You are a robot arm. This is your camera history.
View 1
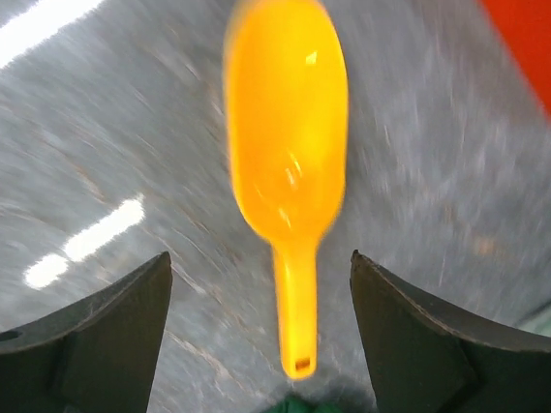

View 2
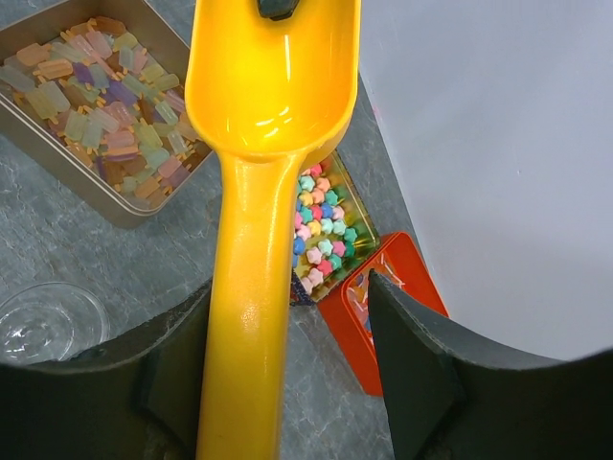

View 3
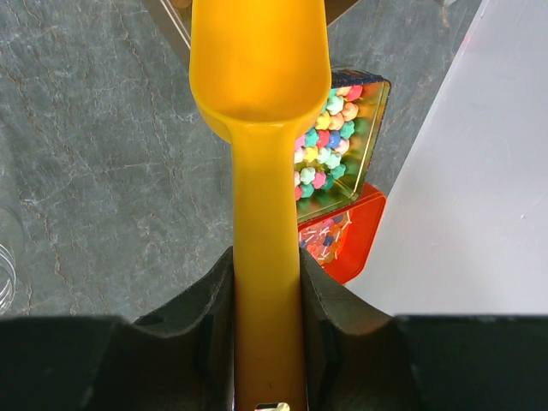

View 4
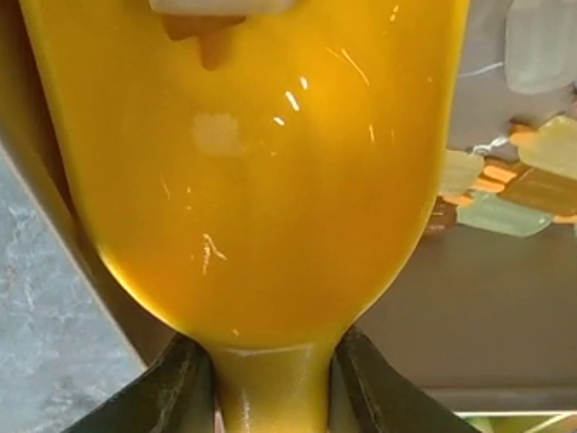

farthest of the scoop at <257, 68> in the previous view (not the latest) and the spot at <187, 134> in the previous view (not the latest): The spot at <187, 134> in the previous view (not the latest).
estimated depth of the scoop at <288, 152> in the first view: 0.20 m.
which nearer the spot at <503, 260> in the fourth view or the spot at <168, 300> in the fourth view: The spot at <168, 300> in the fourth view.
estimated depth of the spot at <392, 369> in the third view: 0.04 m.
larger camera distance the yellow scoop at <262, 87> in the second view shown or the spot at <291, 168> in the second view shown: The yellow scoop at <262, 87> in the second view shown.
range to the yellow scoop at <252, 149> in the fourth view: 0.11 m.
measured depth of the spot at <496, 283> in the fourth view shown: 0.19 m.
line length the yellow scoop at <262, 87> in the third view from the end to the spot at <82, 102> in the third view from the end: 0.30 m.
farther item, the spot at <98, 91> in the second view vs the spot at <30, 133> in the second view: The spot at <98, 91> in the second view.
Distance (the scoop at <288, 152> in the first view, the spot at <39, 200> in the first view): 0.14 m.
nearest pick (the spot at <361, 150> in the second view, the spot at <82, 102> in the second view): The spot at <82, 102> in the second view.
